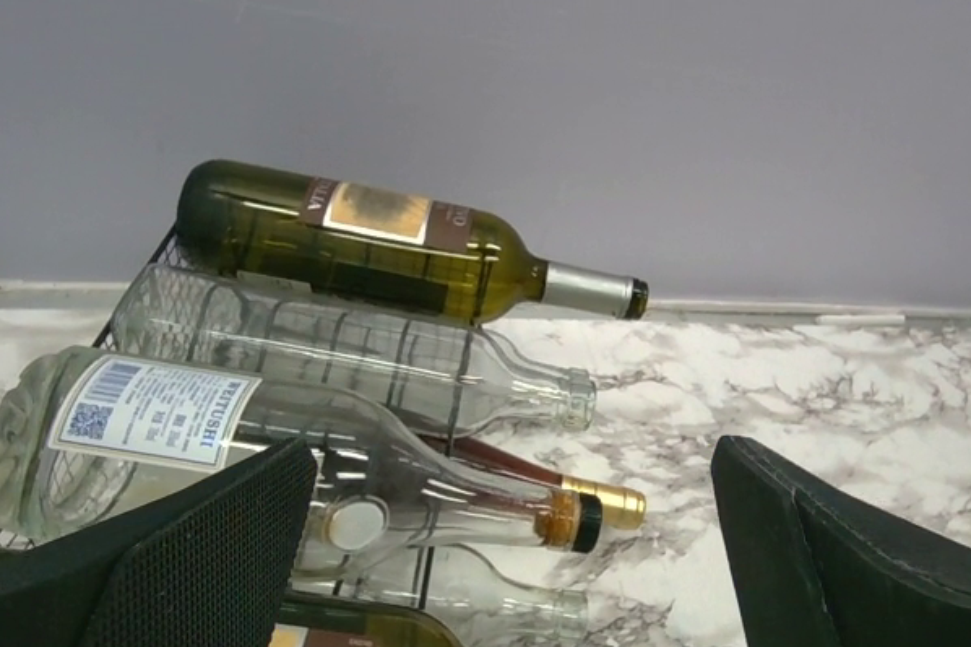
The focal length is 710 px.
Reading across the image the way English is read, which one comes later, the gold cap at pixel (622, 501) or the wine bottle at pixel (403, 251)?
the gold cap

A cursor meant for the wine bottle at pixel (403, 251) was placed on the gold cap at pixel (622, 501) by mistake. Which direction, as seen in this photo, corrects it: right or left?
left

